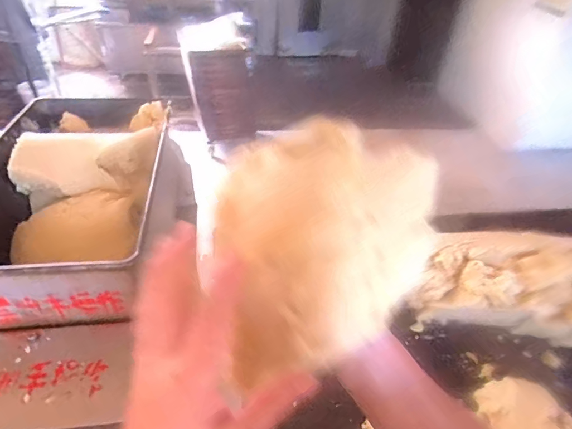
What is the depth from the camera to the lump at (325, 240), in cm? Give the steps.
Edge pixels: (319, 117), (319, 371)
Physical span parallel to the image plane ~ 19.9 cm
Apparent span = 371 - 117 = 254 px
Focal length ~ 380 px
Depth = focal length * physical span / apparent span = 380 * 19.9 / 254 = 29.8 cm
